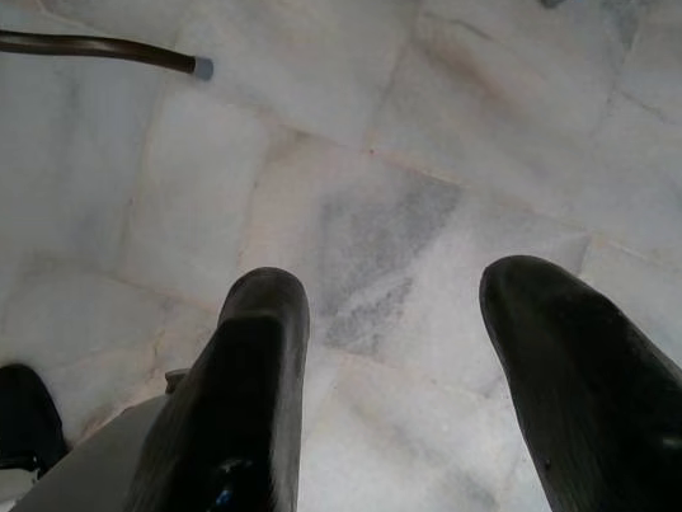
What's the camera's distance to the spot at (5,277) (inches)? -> 24.8 inches
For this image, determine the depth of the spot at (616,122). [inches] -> 26.3 inches
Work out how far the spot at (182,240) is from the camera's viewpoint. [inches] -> 25.3 inches
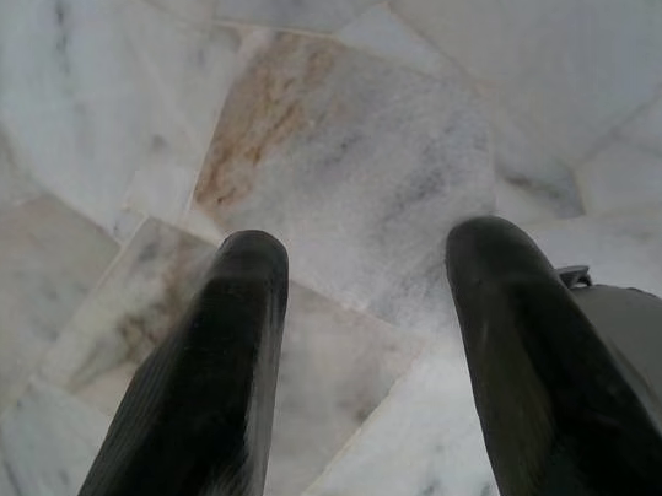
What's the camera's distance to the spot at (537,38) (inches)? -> 23.5 inches
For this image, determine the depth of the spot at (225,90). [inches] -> 26.9 inches
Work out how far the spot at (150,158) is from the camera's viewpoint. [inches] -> 28.2 inches
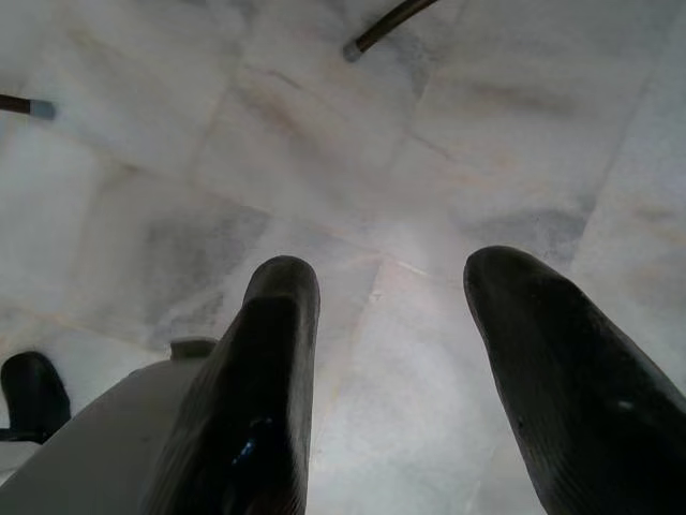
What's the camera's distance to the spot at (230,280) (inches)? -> 25.1 inches
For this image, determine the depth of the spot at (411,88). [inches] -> 26.0 inches
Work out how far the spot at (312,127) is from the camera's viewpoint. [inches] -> 25.6 inches
